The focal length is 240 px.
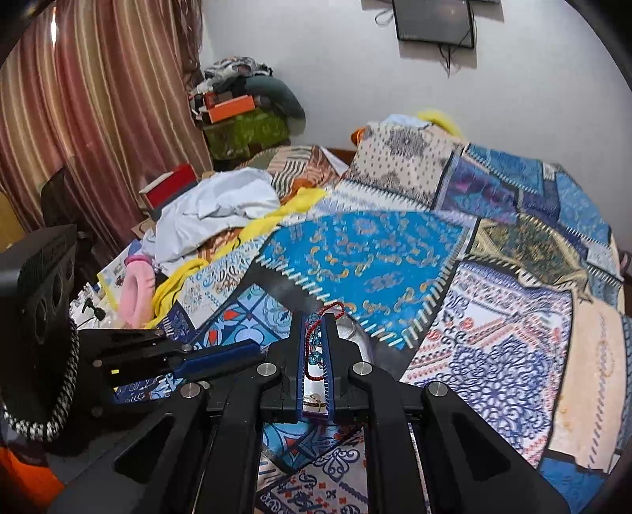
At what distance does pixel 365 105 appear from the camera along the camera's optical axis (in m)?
1.215

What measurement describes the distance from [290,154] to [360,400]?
1068 millimetres

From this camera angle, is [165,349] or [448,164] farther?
[448,164]

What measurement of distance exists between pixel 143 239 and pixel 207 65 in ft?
5.645

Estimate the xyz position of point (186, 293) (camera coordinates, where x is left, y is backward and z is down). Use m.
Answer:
(0.194, -0.355, 0.050)

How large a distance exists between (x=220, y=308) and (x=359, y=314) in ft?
0.547

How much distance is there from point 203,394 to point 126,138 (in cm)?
180.3

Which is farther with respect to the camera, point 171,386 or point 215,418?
point 171,386

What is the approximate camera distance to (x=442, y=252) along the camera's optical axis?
284 millimetres

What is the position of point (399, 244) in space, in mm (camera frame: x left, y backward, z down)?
(-120, -302, -22)

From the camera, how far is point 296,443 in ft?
0.515

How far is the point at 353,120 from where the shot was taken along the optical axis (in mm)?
1330

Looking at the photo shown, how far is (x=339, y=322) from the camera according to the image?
0.212 m

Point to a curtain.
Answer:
(79,118)

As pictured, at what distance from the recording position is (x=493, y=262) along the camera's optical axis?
0.245 m

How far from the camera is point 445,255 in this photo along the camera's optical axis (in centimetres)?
27.7

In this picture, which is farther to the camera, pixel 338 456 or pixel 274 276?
pixel 274 276

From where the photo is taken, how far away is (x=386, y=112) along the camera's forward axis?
117.9cm
